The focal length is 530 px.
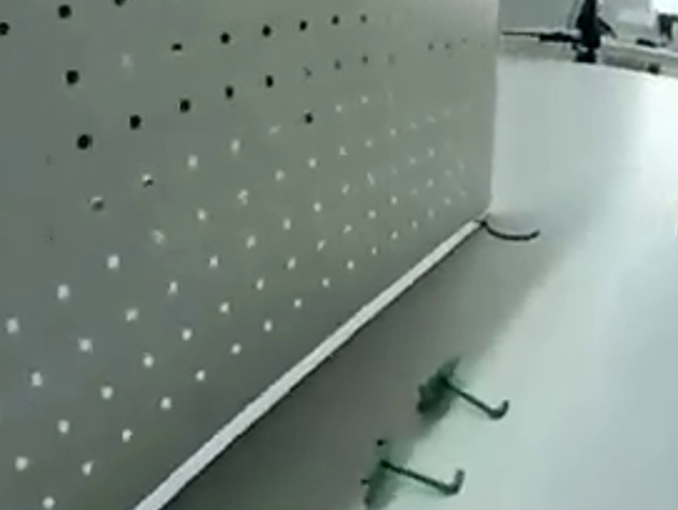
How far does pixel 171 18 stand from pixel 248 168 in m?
0.09

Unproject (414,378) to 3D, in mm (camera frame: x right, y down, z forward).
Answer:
(45, 76, 317)

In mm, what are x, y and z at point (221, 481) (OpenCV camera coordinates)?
(-67, 117, 261)

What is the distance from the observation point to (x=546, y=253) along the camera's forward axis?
1.444ft

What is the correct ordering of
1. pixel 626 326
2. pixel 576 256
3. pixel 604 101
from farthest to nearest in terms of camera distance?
pixel 604 101, pixel 576 256, pixel 626 326

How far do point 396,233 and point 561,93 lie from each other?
94.8 cm

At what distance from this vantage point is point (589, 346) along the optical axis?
1.049 feet

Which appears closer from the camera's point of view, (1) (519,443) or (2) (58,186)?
(2) (58,186)

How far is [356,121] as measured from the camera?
0.32 meters

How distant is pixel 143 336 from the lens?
230 mm

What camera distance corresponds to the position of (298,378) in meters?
0.33

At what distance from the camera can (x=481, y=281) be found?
0.41 m

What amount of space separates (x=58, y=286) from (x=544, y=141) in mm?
725

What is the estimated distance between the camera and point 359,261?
0.36 m

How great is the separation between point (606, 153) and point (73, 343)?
0.73 metres

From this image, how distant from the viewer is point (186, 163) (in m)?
0.23

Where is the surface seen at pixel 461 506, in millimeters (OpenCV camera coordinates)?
(55, 120, 227)

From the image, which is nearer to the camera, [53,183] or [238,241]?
[53,183]

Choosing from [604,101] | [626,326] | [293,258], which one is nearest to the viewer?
[293,258]

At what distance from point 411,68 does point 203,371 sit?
9.30 inches

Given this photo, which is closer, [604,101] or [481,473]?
[481,473]

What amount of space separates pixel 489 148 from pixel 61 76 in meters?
0.40

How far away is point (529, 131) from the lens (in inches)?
31.89
